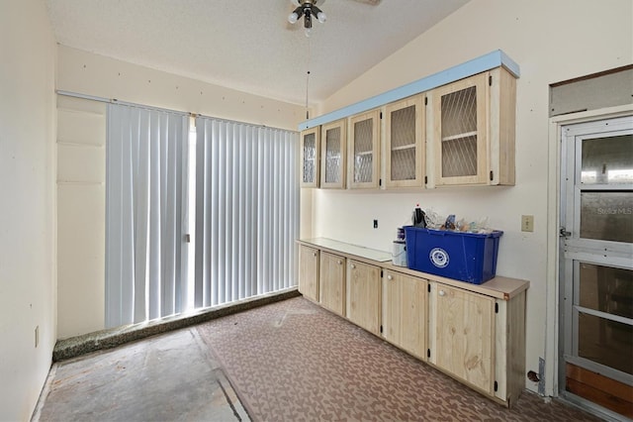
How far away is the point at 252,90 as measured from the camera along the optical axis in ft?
11.0

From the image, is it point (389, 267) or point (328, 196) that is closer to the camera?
point (389, 267)

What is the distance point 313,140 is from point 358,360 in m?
2.50

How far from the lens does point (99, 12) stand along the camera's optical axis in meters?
2.04

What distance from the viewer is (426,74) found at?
2557 millimetres

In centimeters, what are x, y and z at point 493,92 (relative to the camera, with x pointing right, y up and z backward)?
(120, 80, -181)

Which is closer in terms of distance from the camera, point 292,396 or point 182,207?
point 292,396

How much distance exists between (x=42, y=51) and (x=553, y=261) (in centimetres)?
388

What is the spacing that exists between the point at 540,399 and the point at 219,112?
12.8 feet

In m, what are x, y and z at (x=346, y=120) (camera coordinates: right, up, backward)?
(0.33, 1.00, -2.96)

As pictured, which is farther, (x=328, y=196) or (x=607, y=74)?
(x=328, y=196)

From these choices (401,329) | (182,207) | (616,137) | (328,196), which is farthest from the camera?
(328,196)

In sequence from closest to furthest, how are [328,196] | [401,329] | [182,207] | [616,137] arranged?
[616,137] → [401,329] → [182,207] → [328,196]

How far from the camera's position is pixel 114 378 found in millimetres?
2080

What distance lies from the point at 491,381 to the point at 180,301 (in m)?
2.90

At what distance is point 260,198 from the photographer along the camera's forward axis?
3.45 m

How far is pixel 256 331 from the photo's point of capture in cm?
281

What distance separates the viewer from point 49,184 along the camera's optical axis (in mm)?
2137

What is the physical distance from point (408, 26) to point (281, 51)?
1213 millimetres

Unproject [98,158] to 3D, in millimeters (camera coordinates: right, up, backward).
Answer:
(-2035, 484, -2494)

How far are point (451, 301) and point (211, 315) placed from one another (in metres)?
2.49

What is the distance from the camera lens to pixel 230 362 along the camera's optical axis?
2293 millimetres

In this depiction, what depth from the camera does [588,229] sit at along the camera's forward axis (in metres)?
1.77
